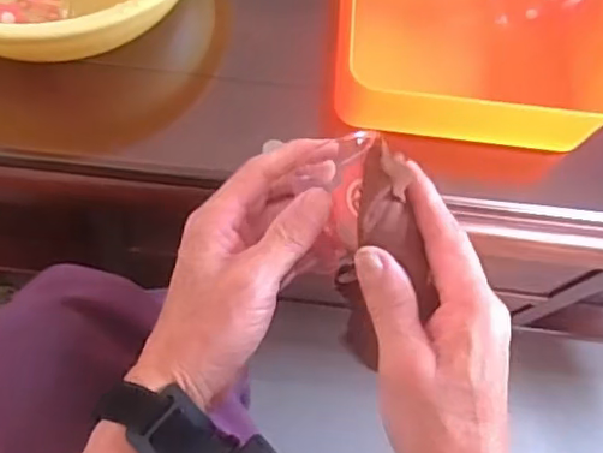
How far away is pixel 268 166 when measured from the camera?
0.38 metres

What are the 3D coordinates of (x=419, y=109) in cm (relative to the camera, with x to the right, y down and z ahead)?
(8.3, -8.8, 53.0)

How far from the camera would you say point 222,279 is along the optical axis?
0.35 metres

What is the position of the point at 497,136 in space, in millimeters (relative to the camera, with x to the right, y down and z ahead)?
(141, -68, 539)

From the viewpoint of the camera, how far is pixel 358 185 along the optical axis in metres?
0.36

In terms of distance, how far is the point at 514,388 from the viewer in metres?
0.97

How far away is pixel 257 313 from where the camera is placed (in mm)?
348

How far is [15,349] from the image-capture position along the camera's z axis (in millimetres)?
379

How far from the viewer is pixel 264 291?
34.8 cm

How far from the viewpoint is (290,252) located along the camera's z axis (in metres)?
0.35

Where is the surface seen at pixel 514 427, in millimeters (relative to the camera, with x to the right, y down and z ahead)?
(271, 263, 981)

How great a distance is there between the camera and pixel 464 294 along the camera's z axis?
13.32 inches

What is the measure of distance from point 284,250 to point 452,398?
10.2 centimetres
